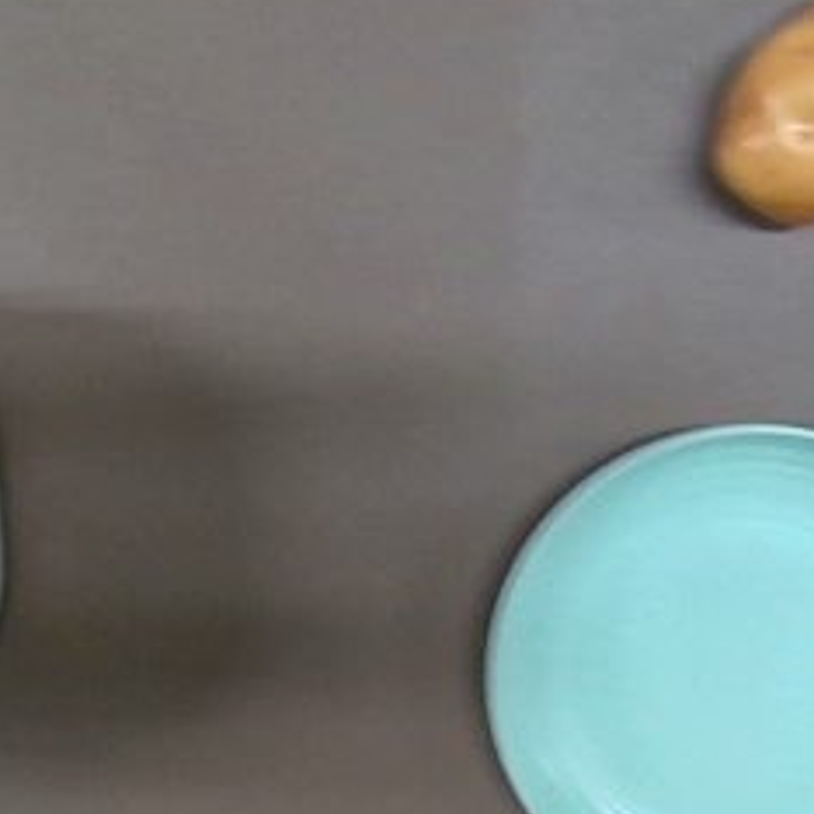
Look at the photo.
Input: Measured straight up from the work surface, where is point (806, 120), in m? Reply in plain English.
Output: It's 0.052 m up.
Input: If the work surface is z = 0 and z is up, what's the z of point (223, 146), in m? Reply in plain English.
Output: Its height is 0.000 m.
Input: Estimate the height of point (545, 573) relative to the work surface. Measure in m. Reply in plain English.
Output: Its height is 0.019 m.
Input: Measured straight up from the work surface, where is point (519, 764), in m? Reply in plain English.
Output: It's 0.024 m up.
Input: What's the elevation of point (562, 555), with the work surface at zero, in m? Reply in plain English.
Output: It's 0.017 m up.
